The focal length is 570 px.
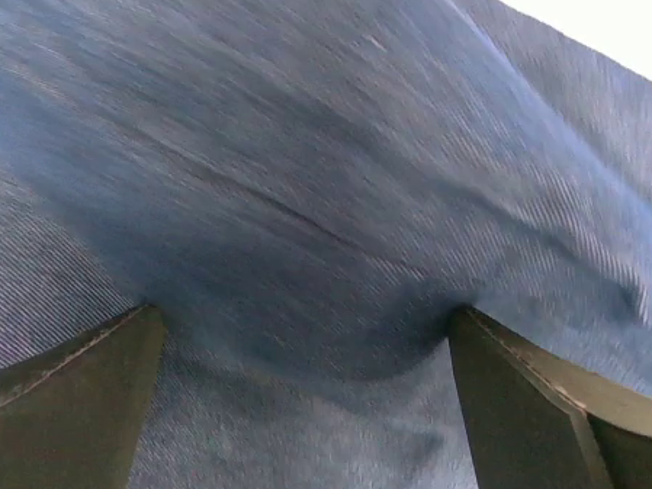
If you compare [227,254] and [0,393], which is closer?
[0,393]

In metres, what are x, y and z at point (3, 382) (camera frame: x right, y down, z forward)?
(-0.053, 0.023, 0.092)

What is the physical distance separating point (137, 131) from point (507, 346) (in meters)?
0.089

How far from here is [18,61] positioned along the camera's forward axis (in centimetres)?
11.6

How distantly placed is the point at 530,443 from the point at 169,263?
88 millimetres

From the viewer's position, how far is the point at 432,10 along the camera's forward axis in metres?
0.132

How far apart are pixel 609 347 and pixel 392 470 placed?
0.074 meters

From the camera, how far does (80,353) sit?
106 mm

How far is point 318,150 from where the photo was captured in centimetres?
13.5

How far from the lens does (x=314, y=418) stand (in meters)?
0.161

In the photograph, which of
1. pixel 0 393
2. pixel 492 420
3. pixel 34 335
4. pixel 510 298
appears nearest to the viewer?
pixel 0 393

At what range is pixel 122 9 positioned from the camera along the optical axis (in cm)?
11.8

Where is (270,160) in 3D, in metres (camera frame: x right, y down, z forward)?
(-0.013, -0.019, 0.132)

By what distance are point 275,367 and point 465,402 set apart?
0.050 meters

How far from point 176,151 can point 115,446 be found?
6.5 centimetres

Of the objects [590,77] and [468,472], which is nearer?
[590,77]

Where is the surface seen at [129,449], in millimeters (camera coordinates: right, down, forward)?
(-45, 47, 128)

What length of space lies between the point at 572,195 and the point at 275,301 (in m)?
0.082

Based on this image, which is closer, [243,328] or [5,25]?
[5,25]

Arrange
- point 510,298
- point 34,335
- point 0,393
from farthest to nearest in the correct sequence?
point 510,298, point 34,335, point 0,393

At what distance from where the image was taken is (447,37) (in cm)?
13.4

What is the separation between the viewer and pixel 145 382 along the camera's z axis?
14.1 cm

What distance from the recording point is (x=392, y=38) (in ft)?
0.435
